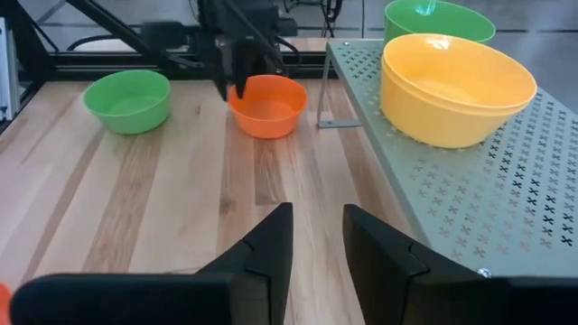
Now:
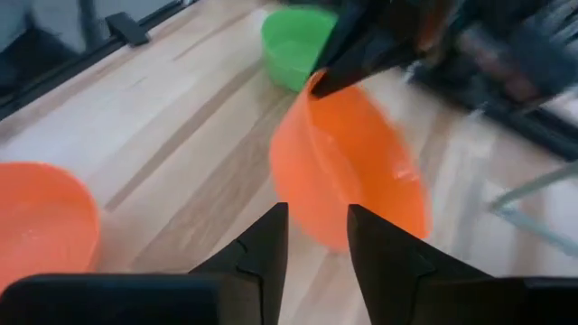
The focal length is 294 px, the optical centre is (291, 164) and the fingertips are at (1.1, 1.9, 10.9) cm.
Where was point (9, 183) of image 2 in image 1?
out of view
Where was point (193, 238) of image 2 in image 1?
[110, 267]
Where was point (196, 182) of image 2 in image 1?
[92, 231]
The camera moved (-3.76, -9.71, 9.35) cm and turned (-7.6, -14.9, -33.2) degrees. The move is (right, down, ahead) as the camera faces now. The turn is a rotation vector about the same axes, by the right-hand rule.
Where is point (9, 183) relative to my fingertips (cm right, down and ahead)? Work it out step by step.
Match in image 1: out of view, so can't triangulate
Depth ≈ 23.4 cm
Right of the camera ≈ -22.8 cm
Down from the camera ≈ 1.5 cm
Offset = (right, down, depth) - fingertips = (-22.8, 1.5, 23.4) - (1.1, 1.9, 10.9) = (-23.9, -0.4, 12.5) cm
Would closing now pinch that exact spot? no
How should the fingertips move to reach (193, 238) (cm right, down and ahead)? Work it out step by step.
Match in image 1: (110, 267)
Lens distortion: small
With the camera's turn undone = (110, 267) rotated by (7.6, 14.9, 33.2) degrees = (189, 138)
Shift in y = 138 - 238 = -100 px
Pixels from centre = 138 - 164 = -26 px
Depth = (focal length × move down - pixels from centre × move ahead) / shift = (294 × (-9.71) - (-26) × 9.35) / (-100) = (-2854.74 - (-243.1)) / (-100) = -2611.64 / (-100) = 26.1 cm
Right of the camera = (x - centre x) × depth / focal length = (193 - 291) × 26.1 / 294 = -8.7 cm
Down from the camera = (y - centre y) × depth / focal length = (238 - 164) × 26.1 / 294 = 6.6 cm
Offset = (right, down, depth) - fingertips = (-8.7, 6.6, 26.1) - (1.1, 1.9, 10.9) = (-9.8, 4.7, 15.2) cm
Would closing now pinch that exact spot? no
